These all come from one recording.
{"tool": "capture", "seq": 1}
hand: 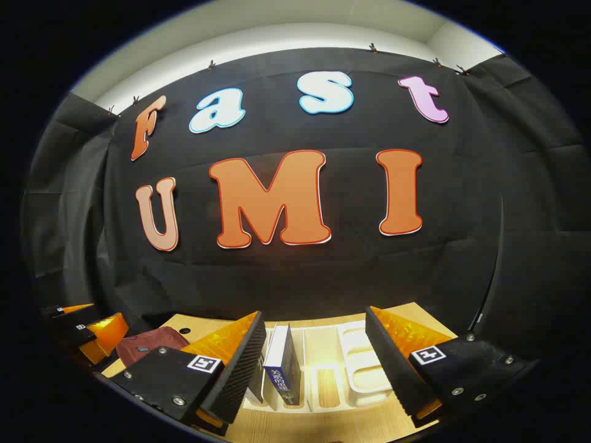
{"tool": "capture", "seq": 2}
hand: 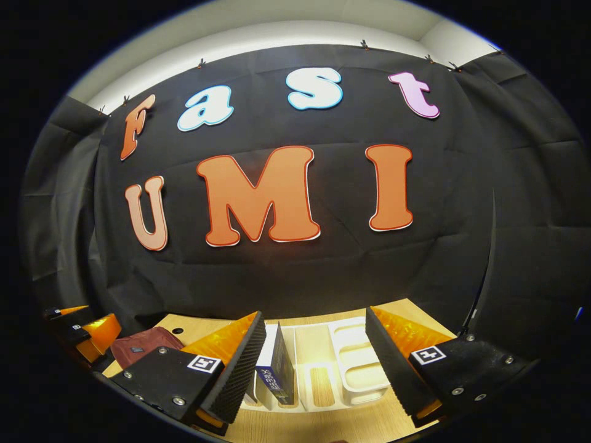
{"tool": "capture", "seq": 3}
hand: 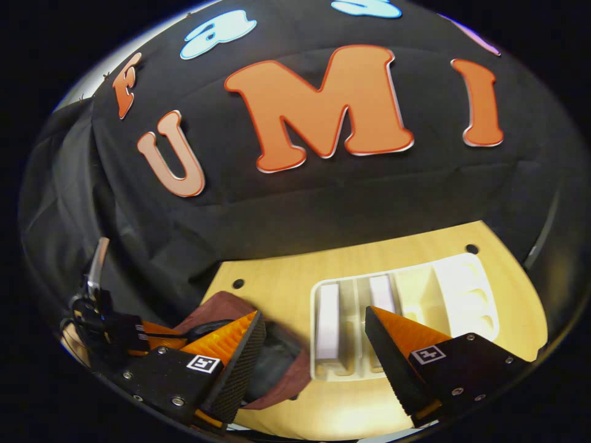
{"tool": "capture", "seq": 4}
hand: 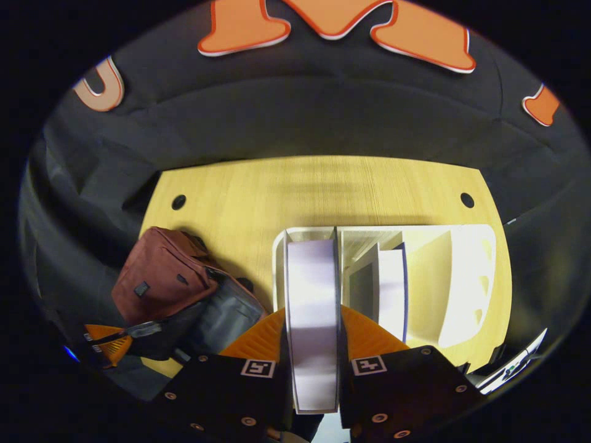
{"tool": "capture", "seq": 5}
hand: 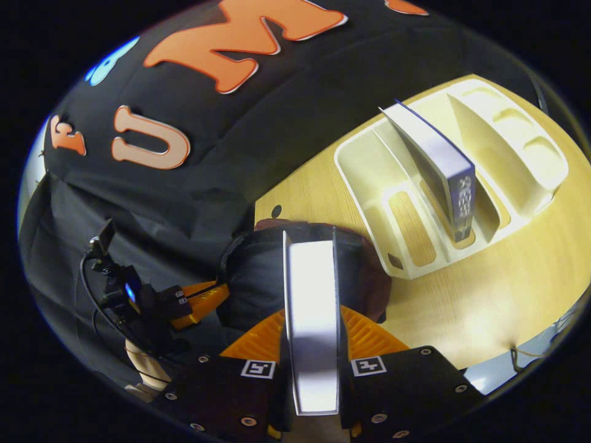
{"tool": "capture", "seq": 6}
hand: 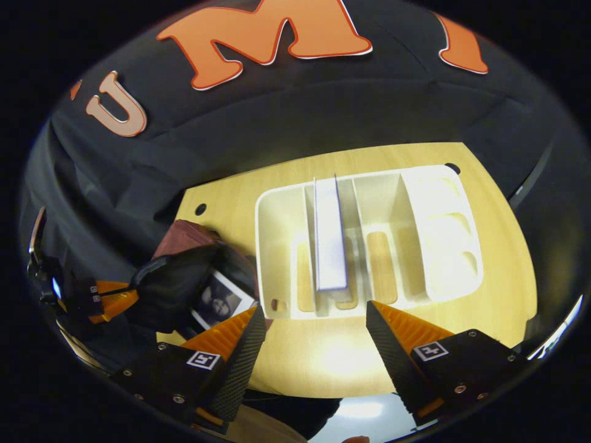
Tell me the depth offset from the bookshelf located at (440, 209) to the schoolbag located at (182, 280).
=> 2.5 in
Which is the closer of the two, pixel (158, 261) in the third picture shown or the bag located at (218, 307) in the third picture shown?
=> the bag located at (218, 307) in the third picture shown
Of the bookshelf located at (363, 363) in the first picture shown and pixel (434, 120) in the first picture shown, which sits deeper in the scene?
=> pixel (434, 120) in the first picture shown
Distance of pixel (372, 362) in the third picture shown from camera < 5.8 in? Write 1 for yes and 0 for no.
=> 0
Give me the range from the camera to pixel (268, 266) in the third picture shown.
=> 29.5 in
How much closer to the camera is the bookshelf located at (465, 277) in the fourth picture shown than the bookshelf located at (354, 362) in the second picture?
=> 2.8 in
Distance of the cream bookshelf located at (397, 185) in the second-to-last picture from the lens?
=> 15.4 in
